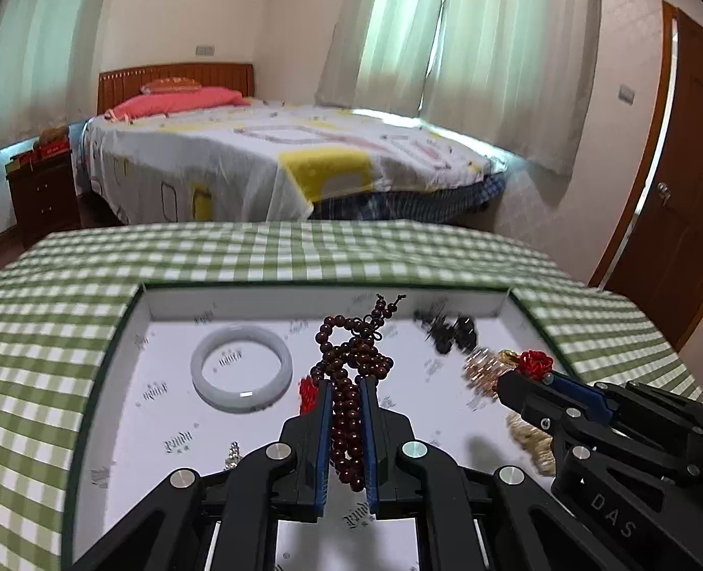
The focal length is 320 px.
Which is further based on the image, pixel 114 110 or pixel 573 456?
pixel 114 110

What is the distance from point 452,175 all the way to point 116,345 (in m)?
1.042

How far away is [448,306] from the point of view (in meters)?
0.275

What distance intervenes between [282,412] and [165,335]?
0.111m

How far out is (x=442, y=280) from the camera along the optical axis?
0.324 metres

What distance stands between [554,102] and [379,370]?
1.669 m

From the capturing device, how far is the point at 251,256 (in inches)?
12.71

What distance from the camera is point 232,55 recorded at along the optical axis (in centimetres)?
198.9

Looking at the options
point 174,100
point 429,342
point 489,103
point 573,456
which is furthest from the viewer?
point 174,100

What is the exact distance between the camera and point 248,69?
216.2 centimetres

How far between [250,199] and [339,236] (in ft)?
0.589

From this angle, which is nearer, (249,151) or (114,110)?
(249,151)

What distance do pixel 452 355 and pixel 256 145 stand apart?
0.476 metres

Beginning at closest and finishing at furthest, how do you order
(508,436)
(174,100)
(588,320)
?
1. (508,436)
2. (588,320)
3. (174,100)

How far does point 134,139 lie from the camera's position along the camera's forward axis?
77.0cm

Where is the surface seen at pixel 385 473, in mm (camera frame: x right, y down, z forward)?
(9, 46, 67)

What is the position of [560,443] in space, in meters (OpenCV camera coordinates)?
(0.075, 0.054, 0.083)

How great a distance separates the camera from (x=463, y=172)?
106.5 centimetres

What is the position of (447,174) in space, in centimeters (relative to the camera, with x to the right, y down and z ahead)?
(31.2, -36.8, 95.1)

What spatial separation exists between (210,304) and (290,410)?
0.104 meters

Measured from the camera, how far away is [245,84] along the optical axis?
7.251 feet

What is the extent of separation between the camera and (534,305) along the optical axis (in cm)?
33.4

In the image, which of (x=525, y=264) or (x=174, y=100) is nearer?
(x=525, y=264)
